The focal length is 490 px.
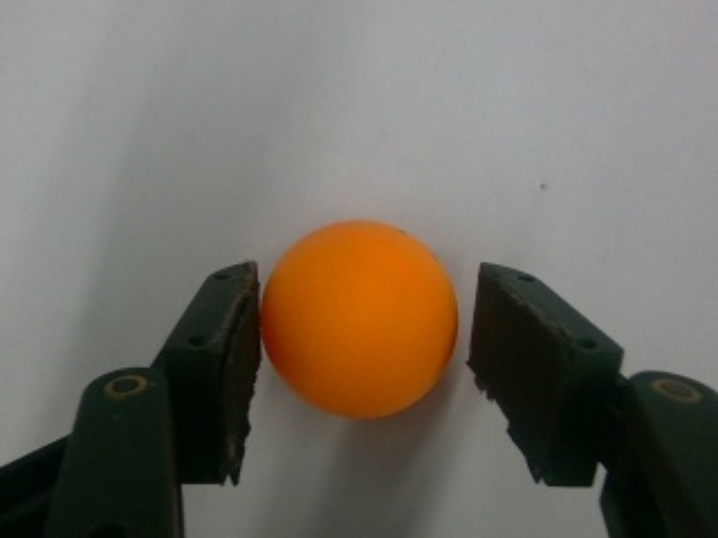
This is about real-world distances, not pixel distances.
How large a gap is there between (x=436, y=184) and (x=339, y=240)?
0.052 meters

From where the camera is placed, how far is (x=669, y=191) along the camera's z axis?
0.418 feet

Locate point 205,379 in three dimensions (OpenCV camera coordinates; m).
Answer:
(-0.022, 0.016, 0.069)

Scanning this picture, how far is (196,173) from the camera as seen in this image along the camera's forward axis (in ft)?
0.443

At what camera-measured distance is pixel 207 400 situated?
2.76 inches

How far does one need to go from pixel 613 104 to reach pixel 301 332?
0.103m

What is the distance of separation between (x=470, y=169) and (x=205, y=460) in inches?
3.78

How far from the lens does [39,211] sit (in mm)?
137

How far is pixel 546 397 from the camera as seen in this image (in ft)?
0.246

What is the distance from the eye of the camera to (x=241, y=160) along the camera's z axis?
135 millimetres

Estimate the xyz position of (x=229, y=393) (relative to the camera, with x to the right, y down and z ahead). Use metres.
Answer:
(-0.020, 0.019, 0.074)

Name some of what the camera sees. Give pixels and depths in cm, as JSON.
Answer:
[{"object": "orange ball", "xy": [360, 317], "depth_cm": 8.1}]

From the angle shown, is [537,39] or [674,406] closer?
[674,406]

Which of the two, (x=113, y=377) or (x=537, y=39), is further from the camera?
(x=537, y=39)

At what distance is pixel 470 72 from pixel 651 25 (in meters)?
0.047

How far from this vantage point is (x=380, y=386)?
3.51 inches

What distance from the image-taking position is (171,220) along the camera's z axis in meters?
0.135
